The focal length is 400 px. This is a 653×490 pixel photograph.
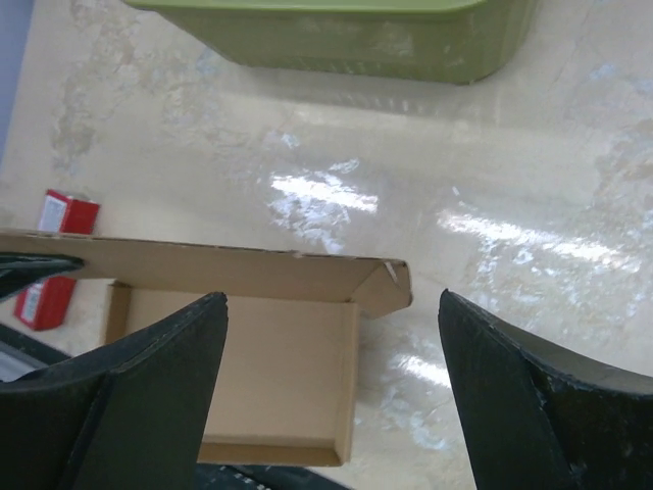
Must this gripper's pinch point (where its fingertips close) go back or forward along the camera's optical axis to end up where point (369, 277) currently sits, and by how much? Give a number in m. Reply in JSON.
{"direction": "forward", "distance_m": 0.094}

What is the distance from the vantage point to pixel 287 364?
0.354 m

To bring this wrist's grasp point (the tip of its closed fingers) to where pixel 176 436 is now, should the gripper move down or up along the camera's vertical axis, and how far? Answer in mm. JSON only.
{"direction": "down", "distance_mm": 29}

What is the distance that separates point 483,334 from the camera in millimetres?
102

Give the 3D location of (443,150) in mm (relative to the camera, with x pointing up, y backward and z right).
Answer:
(99, -396, 107)

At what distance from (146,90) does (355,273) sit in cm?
45.1

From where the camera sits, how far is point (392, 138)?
41.4 cm

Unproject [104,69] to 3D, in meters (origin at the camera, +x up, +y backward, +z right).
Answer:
(0.253, -0.554, -0.321)

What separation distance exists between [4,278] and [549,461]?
30.1cm

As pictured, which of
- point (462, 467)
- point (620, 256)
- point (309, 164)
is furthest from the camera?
point (309, 164)

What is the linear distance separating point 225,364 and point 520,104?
0.360 metres

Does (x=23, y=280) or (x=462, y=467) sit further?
(x=462, y=467)

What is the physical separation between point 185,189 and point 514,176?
1.234 feet

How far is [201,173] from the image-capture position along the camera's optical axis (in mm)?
492

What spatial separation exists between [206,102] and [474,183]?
1.096 feet

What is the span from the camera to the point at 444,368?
0.389 metres

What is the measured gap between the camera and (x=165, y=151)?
51.2 centimetres

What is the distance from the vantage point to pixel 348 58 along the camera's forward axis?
0.367 metres

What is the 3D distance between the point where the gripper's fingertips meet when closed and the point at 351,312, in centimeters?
20.4

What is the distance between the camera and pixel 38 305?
1.709 feet

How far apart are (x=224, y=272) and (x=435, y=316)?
0.731ft

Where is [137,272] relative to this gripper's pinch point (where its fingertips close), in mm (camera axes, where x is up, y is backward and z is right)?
(3, -129, -136)

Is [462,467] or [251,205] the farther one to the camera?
[251,205]

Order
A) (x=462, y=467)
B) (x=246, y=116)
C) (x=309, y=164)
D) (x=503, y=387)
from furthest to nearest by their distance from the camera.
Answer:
(x=246, y=116) > (x=309, y=164) > (x=462, y=467) > (x=503, y=387)

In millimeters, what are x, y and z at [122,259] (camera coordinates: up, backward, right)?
(-5, -245, -130)

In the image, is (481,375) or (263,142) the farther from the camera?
(263,142)

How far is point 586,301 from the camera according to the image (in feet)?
1.150
